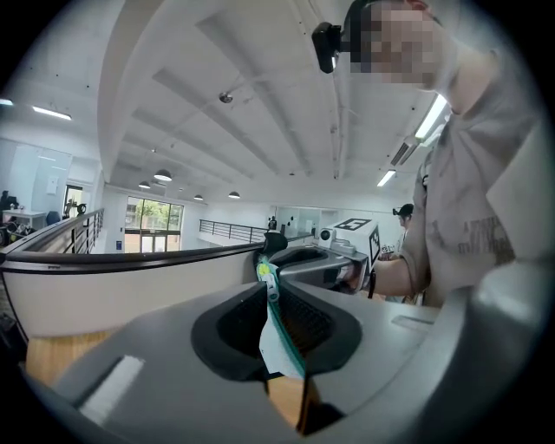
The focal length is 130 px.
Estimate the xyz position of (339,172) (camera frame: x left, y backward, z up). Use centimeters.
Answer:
(-226.1, -421.5, 171.7)

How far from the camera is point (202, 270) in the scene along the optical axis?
65.7cm

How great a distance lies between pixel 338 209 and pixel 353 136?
300.8cm

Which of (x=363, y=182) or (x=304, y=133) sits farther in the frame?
(x=363, y=182)

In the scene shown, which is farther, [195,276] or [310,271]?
[195,276]

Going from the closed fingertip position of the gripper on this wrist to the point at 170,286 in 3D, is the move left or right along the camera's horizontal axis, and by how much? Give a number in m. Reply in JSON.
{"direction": "left", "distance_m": 0.507}

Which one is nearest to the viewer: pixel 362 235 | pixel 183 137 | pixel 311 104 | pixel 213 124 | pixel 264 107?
pixel 362 235

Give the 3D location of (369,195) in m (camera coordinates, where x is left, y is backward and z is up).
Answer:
(-3.756, -4.522, 0.998)

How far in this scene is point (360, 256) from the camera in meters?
0.174

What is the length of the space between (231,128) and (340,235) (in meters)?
4.116

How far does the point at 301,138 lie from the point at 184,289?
3.929 meters

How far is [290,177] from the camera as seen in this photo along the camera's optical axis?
587.7cm

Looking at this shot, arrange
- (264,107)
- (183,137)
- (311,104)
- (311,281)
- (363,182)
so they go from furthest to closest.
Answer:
(363,182) → (183,137) → (264,107) → (311,104) → (311,281)

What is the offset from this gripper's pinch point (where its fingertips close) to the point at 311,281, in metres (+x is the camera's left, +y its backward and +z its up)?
(-0.035, -0.034, -0.019)

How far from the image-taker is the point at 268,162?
484.4 centimetres

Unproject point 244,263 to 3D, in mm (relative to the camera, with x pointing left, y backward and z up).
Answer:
(243, -998, -340)

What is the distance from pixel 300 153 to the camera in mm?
3748

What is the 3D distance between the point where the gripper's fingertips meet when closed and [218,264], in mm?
781

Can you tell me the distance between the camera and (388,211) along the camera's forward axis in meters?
4.167

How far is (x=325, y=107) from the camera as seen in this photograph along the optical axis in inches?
80.70

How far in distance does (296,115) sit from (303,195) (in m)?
3.524

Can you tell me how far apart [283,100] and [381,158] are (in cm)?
305.0

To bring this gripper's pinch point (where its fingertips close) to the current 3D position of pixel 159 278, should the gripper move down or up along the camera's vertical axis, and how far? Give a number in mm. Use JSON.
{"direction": "down", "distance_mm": 206}

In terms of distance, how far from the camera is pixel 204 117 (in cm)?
263.8

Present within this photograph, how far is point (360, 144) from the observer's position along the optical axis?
2.720m

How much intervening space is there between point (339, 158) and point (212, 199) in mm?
6234

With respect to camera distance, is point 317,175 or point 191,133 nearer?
point 191,133
